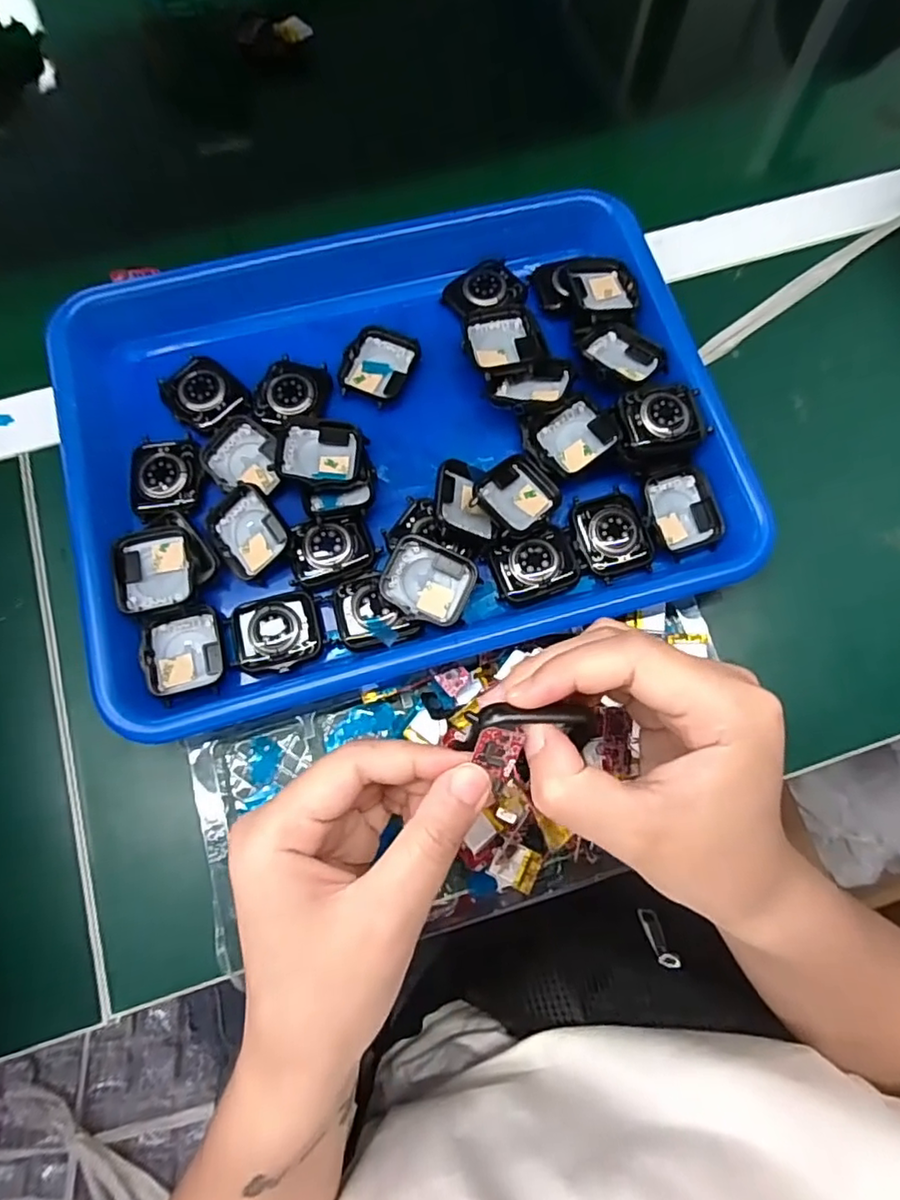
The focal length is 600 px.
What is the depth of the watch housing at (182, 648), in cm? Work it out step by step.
Opposite edges: (141, 664), (221, 643)
True span ≈ 4.0 cm
Apparent span = √((221 − 141)² + (664 − 643)²) = 83 px
Depth = focal length × true span / apparent span = 600 × 4.0 / 83 = 28.9 cm
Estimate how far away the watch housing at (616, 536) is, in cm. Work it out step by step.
Opposite edges: (599, 498), (623, 574)
True span ≈ 4.1 cm
Apparent span = √((623 − 599)² + (574 − 498)²) = 80 px
Depth = focal length × true span / apparent span = 600 × 4.1 / 80 = 30.8 cm
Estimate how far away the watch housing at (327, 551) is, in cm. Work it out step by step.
Opposite edges: (290, 552), (375, 552)
True span ≈ 4.2 cm
Apparent span = 375 − 290 = 85 px
Depth = focal length × true span / apparent span = 600 × 4.2 / 85 = 29.6 cm
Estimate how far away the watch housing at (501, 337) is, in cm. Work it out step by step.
Opposite edges: (467, 350), (541, 333)
True span ≈ 4.1 cm
Apparent span = √((541 − 467)² + (350 − 333)²) = 76 px
Depth = focal length × true span / apparent span = 600 × 4.1 / 76 = 32.4 cm
